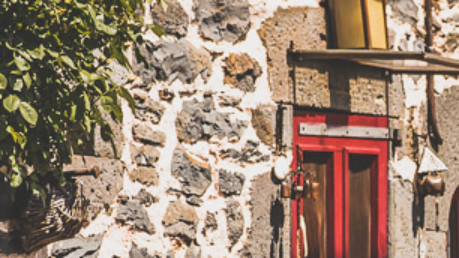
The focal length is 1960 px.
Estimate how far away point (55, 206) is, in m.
6.28
